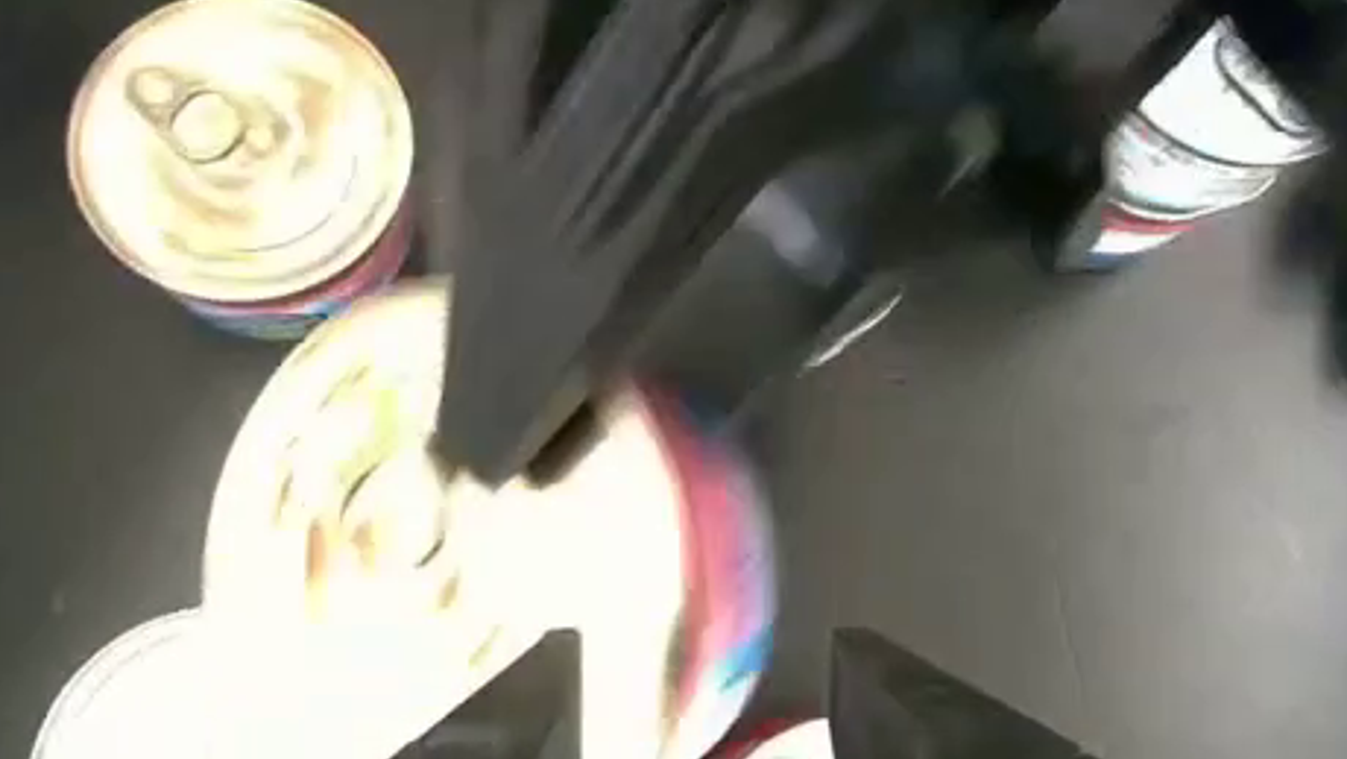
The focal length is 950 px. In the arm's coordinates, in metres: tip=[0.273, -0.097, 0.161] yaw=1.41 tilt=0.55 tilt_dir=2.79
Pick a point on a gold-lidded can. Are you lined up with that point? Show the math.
Gold-lidded can: pixel (238, 139)
Where the gripper would land: (676, 668)
Offset right in the image: about -0.089 m
Offset up in the image: about 0.134 m
Image right, in the arm's axes = (cos(yaw), sin(yaw)) = (cos(1.41), sin(1.41)) = (0.160, 0.987)
Image up, in the arm's axes = (-sin(yaw), cos(yaw)) = (-0.987, 0.160)
Move = offset right * image right + offset up * image up = -0.089 * (0.160, 0.987) + 0.134 * (-0.987, 0.160) = (-0.146, -0.066) m
Target = tip + move = (0.273, -0.097) + (-0.146, -0.066) = (0.127, -0.163) m
Length of the move = sqrt((-0.146)^2 + (-0.066)^2) = 0.160 m
Lined up (within 0.02 m)? 0.160 >= 0.02, so no
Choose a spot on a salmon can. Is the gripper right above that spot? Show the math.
Salmon can: pixel (399, 564)
Where the gripper would land: (676, 668)
Offset right in the image: about -0.035 m
Offset up in the image: about 0.015 m
Image right, in the arm's axes = (cos(yaw), sin(yaw)) = (cos(1.41), sin(1.41)) = (0.160, 0.987)
Image up, in the arm's axes = (-sin(yaw), cos(yaw)) = (-0.987, 0.160)
Move = offset right * image right + offset up * image up = -0.035 * (0.160, 0.987) + 0.015 * (-0.987, 0.160) = (-0.020, -0.032) m
Target = tip + move = (0.273, -0.097) + (-0.020, -0.032) = (0.253, -0.129) m
Length of the move = sqrt((-0.020)^2 + (-0.032)^2) = 0.038 m
Lined up (within 0.02 m)? 0.038 >= 0.02, so no
